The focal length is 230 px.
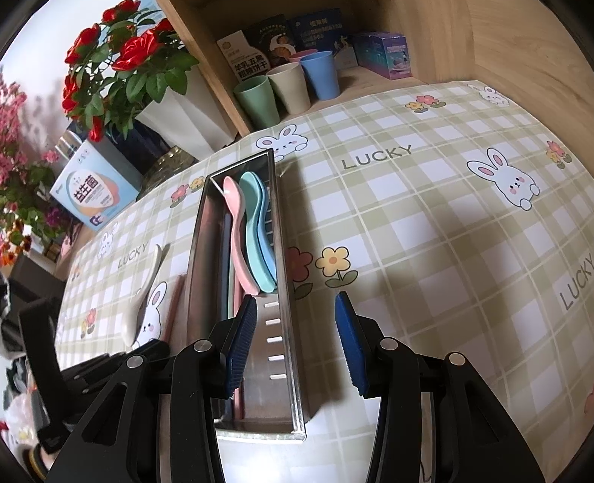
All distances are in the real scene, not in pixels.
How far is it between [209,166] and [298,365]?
372 mm

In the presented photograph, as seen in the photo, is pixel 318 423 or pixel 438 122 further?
pixel 438 122

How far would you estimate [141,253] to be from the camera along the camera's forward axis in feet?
1.06

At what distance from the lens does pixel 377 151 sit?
0.26m

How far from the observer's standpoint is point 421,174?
8.72 inches

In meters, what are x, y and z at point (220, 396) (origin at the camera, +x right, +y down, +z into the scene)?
(-0.026, 0.052, 0.063)

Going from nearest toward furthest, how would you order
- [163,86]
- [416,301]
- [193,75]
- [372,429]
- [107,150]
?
[372,429] → [416,301] → [163,86] → [193,75] → [107,150]

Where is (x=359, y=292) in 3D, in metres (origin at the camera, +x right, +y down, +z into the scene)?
(0.050, 0.041, 0.181)

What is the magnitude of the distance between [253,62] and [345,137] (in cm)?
36.3

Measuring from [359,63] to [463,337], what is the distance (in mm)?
714

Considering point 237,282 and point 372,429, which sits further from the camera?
point 237,282

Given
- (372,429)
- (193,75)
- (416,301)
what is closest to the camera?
(372,429)

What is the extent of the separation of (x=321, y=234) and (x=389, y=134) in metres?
0.18

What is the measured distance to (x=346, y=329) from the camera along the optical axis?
95 millimetres

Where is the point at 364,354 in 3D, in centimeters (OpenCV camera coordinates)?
(2.4, 4.0, 7.4)

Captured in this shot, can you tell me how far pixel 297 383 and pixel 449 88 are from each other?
526 millimetres

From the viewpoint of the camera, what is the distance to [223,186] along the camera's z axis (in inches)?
10.78

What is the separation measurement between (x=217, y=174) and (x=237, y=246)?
4.60 inches

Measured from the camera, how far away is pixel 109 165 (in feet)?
1.42

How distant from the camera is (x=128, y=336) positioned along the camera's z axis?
0.744 ft

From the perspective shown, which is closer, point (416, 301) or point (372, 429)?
point (372, 429)

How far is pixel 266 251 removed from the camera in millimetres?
208

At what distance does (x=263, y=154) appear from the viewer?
26.6 centimetres
